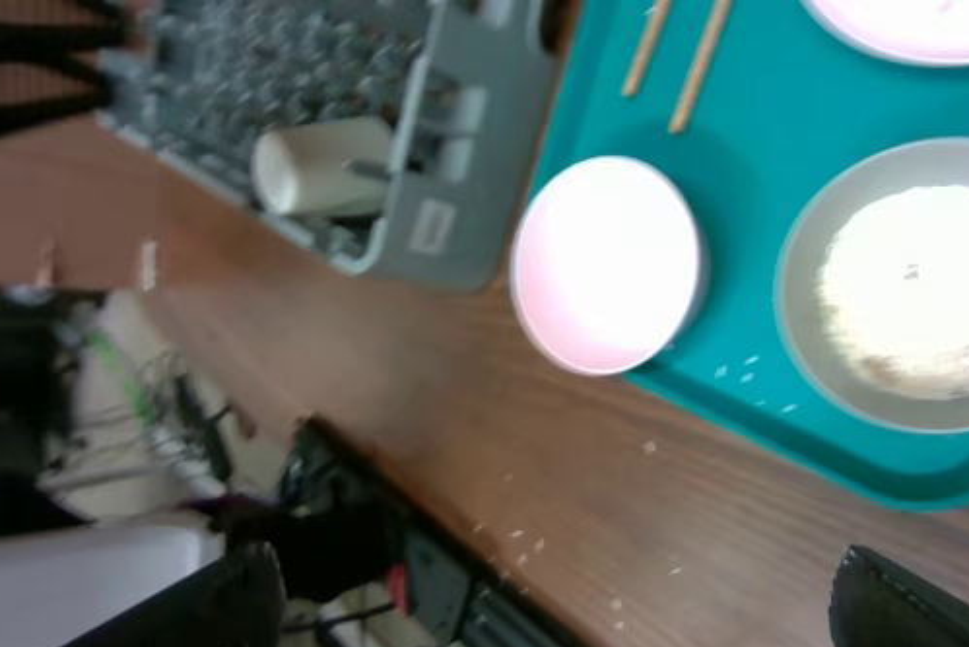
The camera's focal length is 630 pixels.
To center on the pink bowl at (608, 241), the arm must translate right.
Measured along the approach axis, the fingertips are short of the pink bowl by 11.3 in.
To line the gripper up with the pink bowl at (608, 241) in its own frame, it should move 1.2 in right and 1.0 in down.
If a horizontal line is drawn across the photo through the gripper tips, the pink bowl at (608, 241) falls above it.
